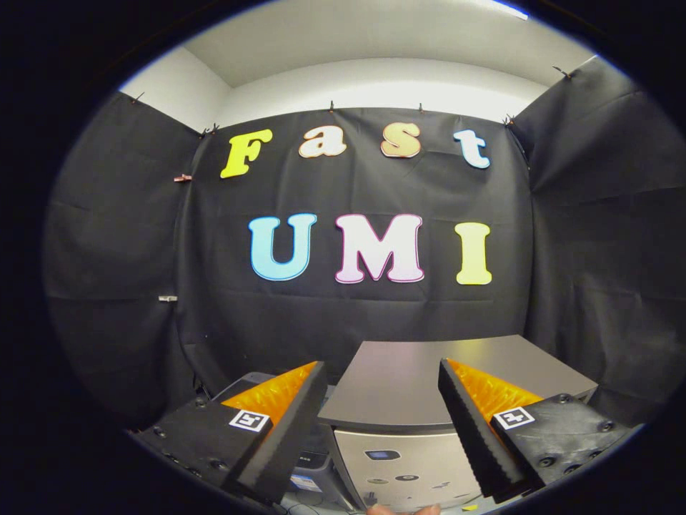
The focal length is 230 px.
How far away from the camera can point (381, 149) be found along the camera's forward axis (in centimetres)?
47.7

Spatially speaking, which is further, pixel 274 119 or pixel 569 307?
pixel 274 119

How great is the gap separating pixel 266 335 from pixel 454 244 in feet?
1.49

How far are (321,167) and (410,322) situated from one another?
42.2 centimetres

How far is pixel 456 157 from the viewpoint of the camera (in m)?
0.45

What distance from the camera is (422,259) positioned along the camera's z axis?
44.1 centimetres

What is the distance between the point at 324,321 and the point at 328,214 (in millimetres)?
247

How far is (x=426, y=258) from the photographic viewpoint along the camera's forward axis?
0.44 m

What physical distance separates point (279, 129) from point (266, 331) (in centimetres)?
56.3

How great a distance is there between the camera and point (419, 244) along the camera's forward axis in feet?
1.47

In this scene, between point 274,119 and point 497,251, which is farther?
point 274,119

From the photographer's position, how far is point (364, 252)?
0.46 metres

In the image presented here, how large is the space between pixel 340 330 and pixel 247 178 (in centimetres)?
45.6

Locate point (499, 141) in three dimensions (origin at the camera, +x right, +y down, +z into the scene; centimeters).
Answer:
(37.9, -35.4, 42.8)

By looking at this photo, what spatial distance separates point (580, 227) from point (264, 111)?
0.97 meters

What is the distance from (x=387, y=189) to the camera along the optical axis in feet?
1.54

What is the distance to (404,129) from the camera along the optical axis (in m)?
0.47

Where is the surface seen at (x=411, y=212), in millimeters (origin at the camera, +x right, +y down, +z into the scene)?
(137, -108, 457)

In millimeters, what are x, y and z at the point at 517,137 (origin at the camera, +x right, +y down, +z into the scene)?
(451, -394, 426)

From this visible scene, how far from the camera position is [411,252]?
1.457ft
